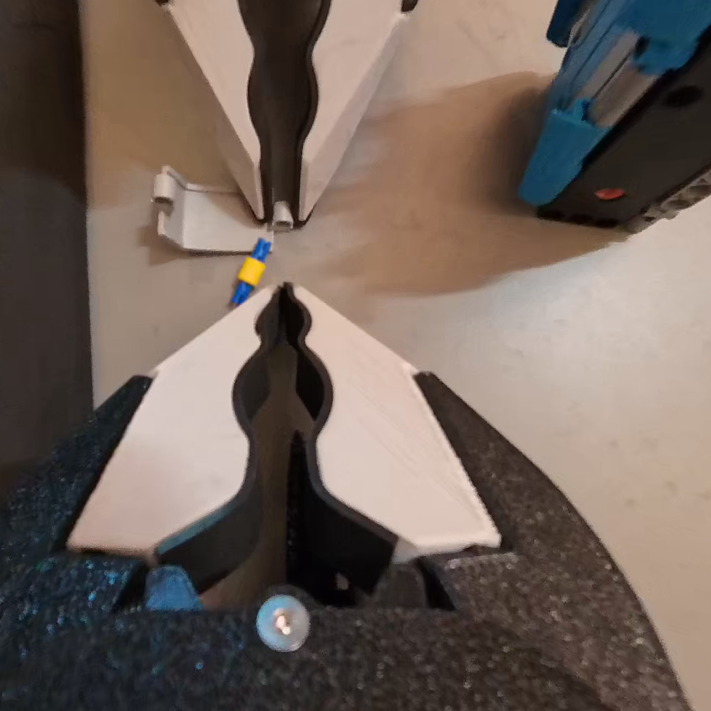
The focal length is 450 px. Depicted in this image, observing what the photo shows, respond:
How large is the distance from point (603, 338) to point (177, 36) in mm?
154

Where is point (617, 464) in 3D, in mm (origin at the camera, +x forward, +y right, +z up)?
(152, 77, -32)

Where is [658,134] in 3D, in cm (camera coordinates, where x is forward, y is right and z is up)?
(11.3, 6.8, 5.1)

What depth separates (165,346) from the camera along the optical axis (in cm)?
14.8

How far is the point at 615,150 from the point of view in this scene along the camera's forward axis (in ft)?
0.40

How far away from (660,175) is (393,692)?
136 mm

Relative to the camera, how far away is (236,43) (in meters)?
0.11

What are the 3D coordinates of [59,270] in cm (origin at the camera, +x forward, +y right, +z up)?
(13.8, -10.1, 2.9)

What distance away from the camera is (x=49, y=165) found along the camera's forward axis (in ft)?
0.46

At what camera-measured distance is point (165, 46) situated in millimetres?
162

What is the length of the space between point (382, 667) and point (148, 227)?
0.499 feet

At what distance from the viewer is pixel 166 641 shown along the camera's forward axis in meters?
0.05

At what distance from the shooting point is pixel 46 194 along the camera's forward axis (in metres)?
0.14

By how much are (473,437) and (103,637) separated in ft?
0.21

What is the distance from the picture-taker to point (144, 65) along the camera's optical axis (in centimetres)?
16.0

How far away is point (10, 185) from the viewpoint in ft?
0.43

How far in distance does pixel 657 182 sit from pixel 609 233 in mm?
31
